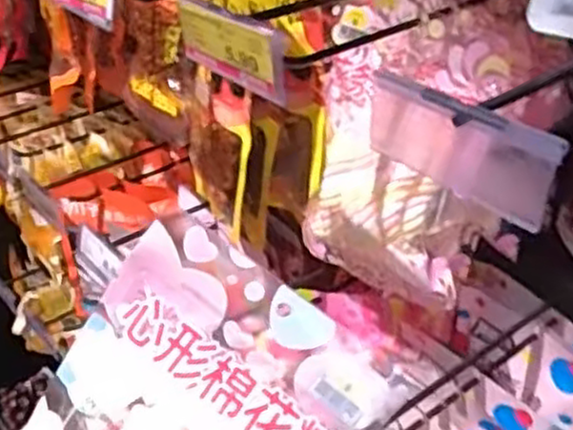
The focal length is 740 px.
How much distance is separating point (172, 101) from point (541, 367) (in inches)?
17.95

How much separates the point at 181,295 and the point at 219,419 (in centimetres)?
6.8

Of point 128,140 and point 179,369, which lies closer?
point 179,369

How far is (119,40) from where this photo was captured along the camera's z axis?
35.52 inches

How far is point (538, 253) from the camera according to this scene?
2.344ft

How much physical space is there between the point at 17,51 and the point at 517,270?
27.20 inches

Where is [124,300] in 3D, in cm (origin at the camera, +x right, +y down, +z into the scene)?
(-8.8, 4.7, 39.3)

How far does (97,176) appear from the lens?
0.875 meters

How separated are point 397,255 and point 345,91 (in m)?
0.140

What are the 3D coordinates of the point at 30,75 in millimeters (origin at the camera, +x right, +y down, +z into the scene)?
(-418, -227, 1159)

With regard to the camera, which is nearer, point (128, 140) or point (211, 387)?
point (211, 387)

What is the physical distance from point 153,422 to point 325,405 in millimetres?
92

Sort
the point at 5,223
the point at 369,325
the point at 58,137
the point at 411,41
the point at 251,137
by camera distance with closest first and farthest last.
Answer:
the point at 411,41, the point at 251,137, the point at 369,325, the point at 58,137, the point at 5,223

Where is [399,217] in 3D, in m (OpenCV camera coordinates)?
(0.087, 0.002, 0.594)

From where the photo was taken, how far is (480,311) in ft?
2.523

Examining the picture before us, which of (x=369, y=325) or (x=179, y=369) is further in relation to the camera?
(x=369, y=325)

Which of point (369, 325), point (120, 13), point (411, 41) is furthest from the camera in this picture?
point (120, 13)

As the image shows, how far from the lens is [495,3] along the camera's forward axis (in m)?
0.603

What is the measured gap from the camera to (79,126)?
100.4 cm

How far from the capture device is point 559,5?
1.415 ft

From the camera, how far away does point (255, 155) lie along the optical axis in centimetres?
67.6

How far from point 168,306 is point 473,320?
1.503ft

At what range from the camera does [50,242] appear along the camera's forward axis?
0.986 metres
